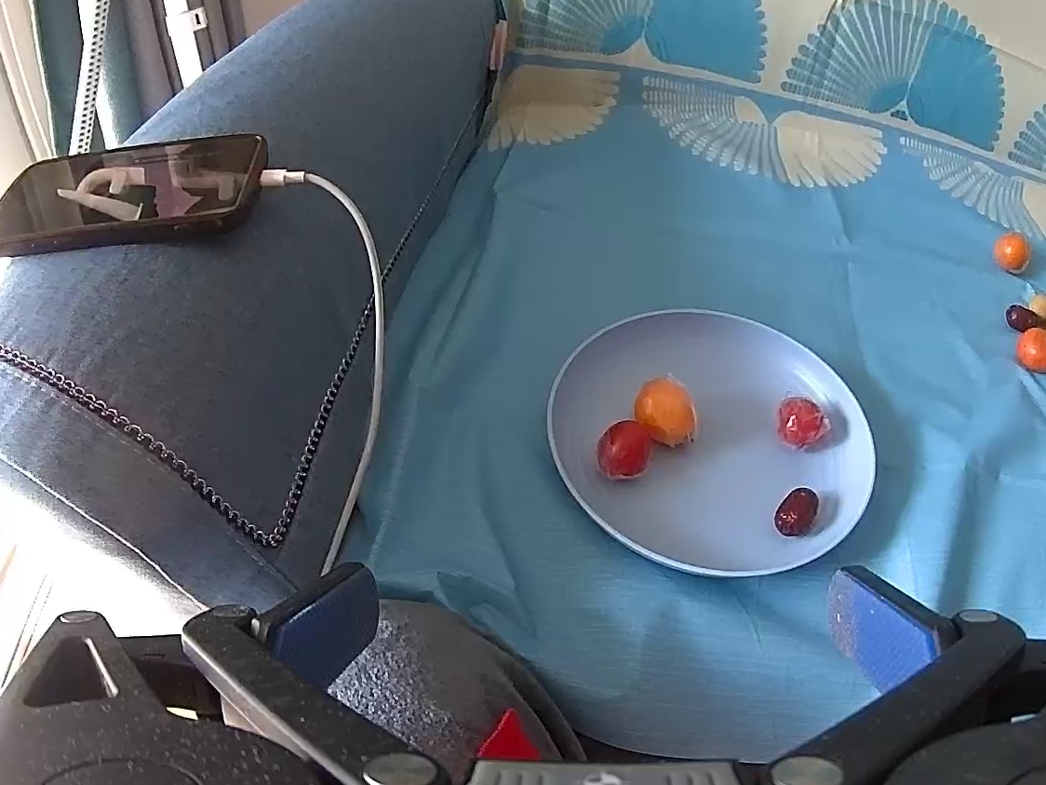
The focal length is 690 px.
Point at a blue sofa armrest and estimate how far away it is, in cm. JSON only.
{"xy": [170, 397], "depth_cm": 24.6}
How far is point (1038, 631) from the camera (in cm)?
34.8
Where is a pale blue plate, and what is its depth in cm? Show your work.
Position in the image: (703, 502)
Endpoints: (561, 368), (858, 517)
Span in the image = √((858 − 561)² + (517 − 368)²) = 332 px
Actual span ≈ 19.7 cm
Distance = focal length × actual span ÷ span in the image = 690 × 19.7 ÷ 332 = 40.9 cm
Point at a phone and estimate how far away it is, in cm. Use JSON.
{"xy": [196, 186], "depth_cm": 28.6}
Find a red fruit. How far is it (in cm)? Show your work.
Position in the image: (625, 447)
Endpoints: (624, 420), (624, 478)
Span in the image = 478 − 420 = 58 px
Actual span ≈ 3.2 cm
Distance = focal length × actual span ÷ span in the image = 690 × 3.2 ÷ 58 = 38.1 cm
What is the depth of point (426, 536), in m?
0.346
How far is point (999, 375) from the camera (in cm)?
49.1
